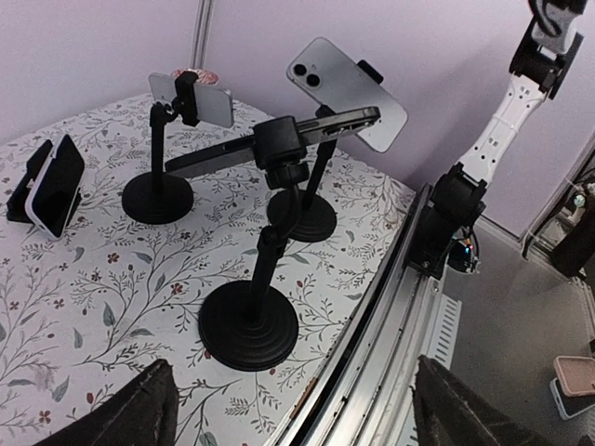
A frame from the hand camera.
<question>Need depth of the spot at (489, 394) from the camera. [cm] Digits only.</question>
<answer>32.6</answer>
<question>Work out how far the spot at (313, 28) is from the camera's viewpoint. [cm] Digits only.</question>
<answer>65.9</answer>
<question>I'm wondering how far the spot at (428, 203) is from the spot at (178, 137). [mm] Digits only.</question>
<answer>542</answer>
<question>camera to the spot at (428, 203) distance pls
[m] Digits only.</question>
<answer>0.648</answer>
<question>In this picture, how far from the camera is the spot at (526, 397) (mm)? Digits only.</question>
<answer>327</answer>
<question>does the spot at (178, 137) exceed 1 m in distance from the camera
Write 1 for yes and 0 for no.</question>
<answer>0</answer>
